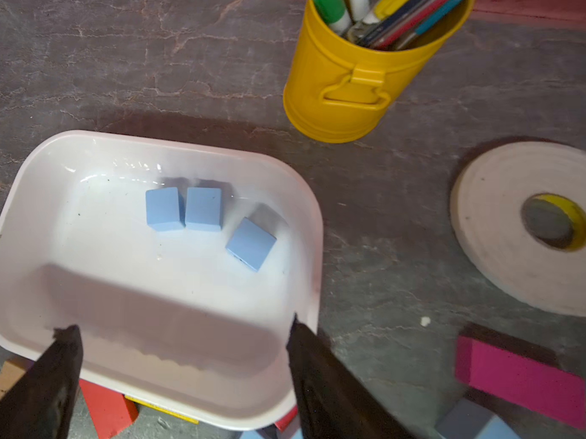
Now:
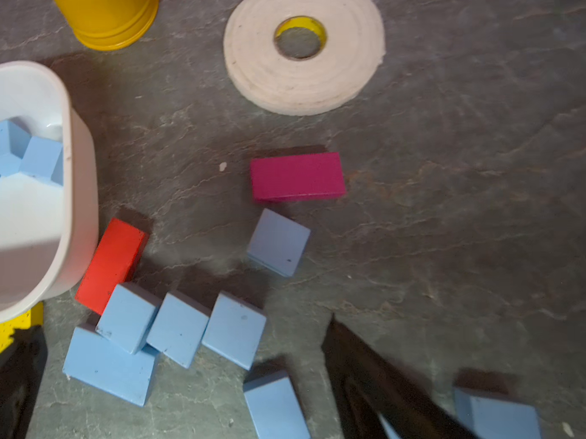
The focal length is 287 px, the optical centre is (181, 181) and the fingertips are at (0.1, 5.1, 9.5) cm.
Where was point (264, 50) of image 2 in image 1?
[508, 218]
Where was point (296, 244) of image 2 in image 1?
out of view
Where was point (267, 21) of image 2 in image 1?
[517, 186]
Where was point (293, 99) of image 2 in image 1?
[533, 290]
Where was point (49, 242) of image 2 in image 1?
[230, 319]
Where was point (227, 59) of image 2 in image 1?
[460, 210]
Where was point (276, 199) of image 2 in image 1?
[490, 394]
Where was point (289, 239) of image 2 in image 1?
out of view
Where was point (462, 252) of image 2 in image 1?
out of view
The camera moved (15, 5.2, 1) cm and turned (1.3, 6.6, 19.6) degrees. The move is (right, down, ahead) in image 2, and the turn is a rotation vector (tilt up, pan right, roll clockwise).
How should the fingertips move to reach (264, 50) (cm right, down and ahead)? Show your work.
Same point in image 1: (508, 218)
Lens distortion: small
With the camera's turn undone = (508, 218) rotated by (-1.3, -6.6, -19.6) degrees = (436, 126)
Disparity in x = 436 - 264 = 172 px
Pixels from centre = 436 - 181 = 255 px
Depth = (focal length * move right - pixels from centre * move ahead) / disparity = (287 * 15 - 255 * 1) / 172 = (4305 - 255) / 172 = 4050 / 172 = 23.5 cm
Right of the camera ≈ 6.9 cm
Down from the camera ≈ -10.1 cm
Offset = (right, down, depth) - fingertips = (6.9, -10.1, 23.5) - (0.1, 5.1, 9.5) = (6.8, -15.2, 14.0) cm
If I closed now, would that point be between the fingertips? no
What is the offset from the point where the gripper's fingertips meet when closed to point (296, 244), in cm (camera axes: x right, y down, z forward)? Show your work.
Same point in image 1: out of view, so can't triangulate
Estimated depth ≈ 17.5 cm
Right of the camera ≈ 7.1 cm
Down from the camera ≈ 3.6 cm
Offset = (right, down, depth) - fingertips = (7.1, 3.6, 17.5) - (0.1, 5.1, 9.5) = (7.0, -1.5, 8.0) cm
If I closed now, would that point be between the fingertips? no
